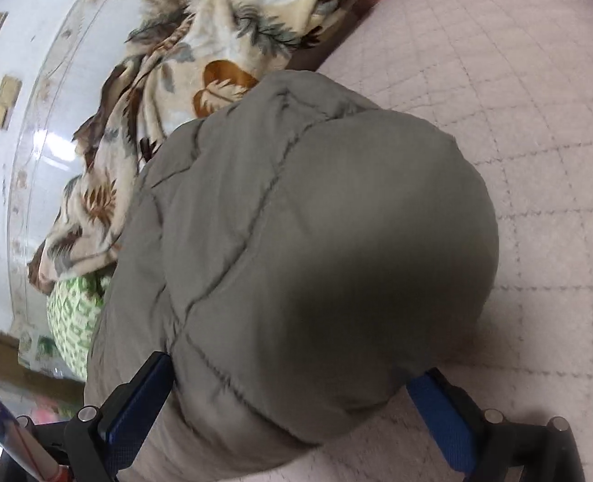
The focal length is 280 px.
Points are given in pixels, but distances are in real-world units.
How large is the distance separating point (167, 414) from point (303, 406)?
0.06 m

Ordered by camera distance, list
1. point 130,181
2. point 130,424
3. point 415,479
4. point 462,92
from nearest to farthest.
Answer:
point 130,424
point 415,479
point 462,92
point 130,181

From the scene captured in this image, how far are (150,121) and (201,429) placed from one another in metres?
0.46

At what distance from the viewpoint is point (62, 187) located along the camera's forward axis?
61.6 cm

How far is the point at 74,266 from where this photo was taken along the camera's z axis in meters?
0.45

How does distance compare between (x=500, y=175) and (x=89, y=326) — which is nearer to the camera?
(x=500, y=175)

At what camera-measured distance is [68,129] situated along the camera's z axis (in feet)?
1.76

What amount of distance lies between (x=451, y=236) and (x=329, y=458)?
136 millimetres

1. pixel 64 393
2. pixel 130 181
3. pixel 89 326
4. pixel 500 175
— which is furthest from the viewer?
pixel 64 393

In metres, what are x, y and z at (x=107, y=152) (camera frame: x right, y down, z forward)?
(-0.370, -0.189, 0.447)

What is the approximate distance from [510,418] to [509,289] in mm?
53

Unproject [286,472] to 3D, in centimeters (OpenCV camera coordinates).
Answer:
(-0.5, 14.7, 13.4)

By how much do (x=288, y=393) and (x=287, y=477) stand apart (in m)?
0.12

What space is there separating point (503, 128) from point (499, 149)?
16 mm

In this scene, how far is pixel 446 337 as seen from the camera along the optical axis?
69 millimetres

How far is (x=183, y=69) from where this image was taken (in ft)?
1.17

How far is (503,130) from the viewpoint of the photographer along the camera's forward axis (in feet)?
0.37

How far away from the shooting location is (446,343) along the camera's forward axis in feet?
0.23

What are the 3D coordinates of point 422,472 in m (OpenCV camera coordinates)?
(0.057, 0.098, 0.082)

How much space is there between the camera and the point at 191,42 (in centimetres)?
33.8

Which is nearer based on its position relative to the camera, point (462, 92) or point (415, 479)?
point (415, 479)

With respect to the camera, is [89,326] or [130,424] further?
[89,326]

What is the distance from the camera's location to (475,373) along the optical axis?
8.9cm
